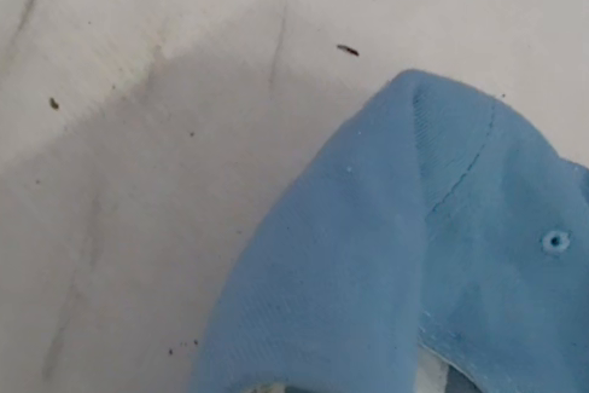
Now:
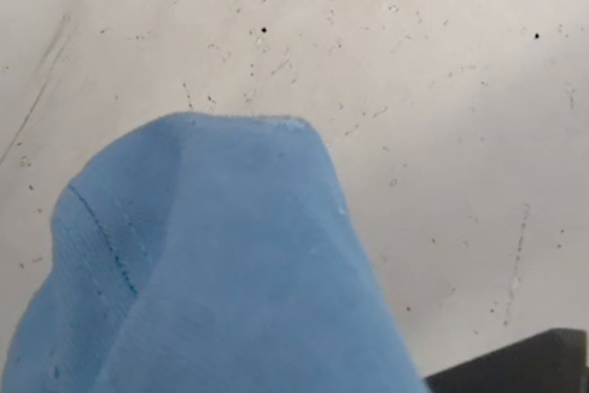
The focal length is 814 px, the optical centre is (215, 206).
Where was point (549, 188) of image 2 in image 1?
out of view
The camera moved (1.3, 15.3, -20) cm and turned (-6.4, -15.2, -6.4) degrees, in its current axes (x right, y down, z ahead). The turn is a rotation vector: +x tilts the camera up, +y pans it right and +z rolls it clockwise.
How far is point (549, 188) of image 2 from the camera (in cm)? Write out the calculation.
Match in image 1: out of view, so can't triangulate
Estimated depth ≈ 36.9 cm
